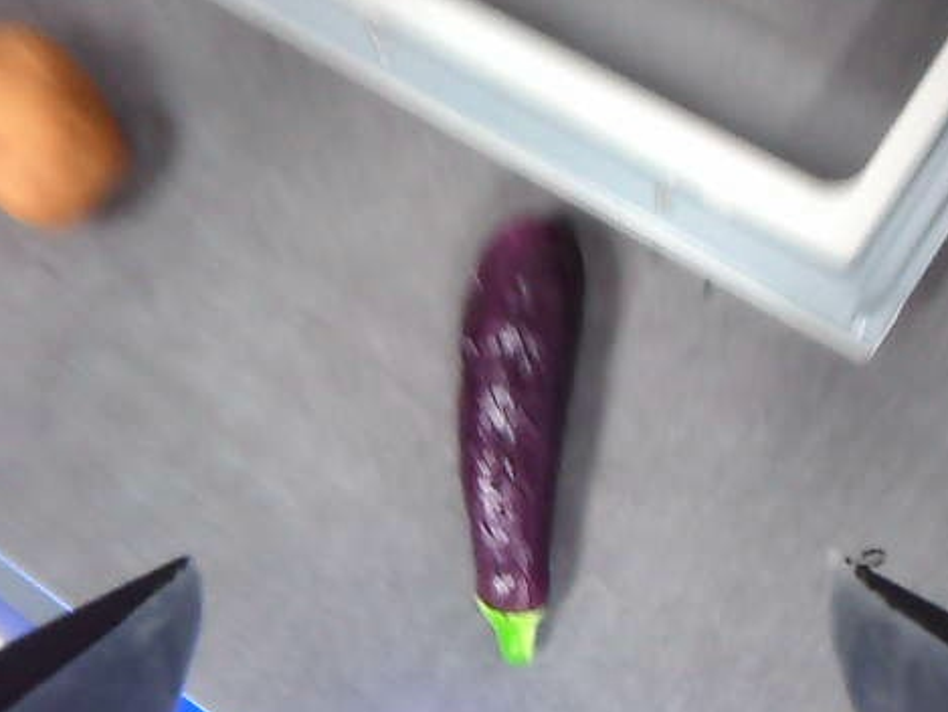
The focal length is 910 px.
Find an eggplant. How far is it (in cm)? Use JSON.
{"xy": [520, 431], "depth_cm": 32.0}
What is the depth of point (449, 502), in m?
0.36
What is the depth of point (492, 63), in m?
0.32
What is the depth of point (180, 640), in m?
0.11
